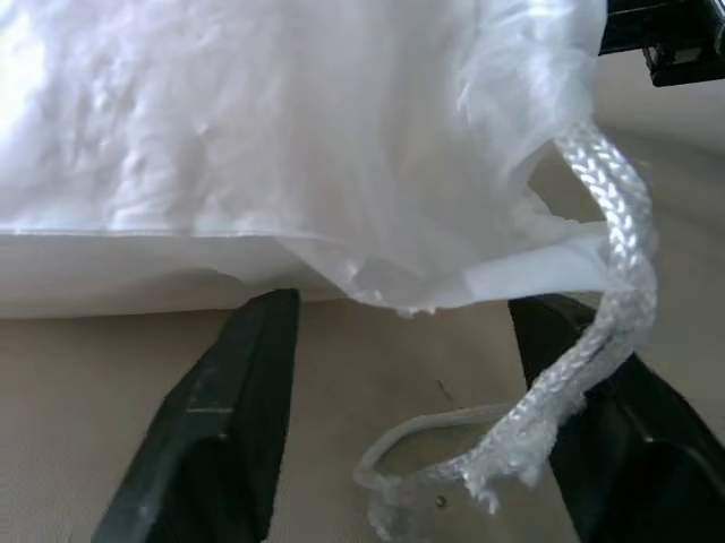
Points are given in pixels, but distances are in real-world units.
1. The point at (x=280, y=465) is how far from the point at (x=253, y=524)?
1.0 centimetres.
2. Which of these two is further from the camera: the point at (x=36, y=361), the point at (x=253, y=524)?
The point at (x=36, y=361).
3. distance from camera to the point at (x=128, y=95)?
7.1 centimetres.
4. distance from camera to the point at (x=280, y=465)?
7.6 centimetres.
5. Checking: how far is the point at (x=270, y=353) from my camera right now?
7.5 centimetres.
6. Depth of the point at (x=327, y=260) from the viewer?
7.8 centimetres.
